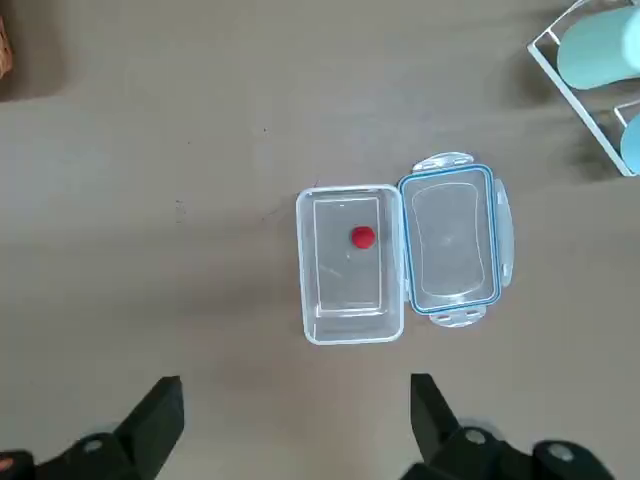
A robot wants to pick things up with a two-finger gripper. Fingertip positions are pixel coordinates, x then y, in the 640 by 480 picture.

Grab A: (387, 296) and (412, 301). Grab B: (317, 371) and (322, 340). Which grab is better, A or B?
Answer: A

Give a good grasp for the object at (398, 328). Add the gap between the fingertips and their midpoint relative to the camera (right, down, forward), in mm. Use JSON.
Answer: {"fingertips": [[387, 258], [407, 257]], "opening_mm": 27, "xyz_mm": [104, 22, 527]}

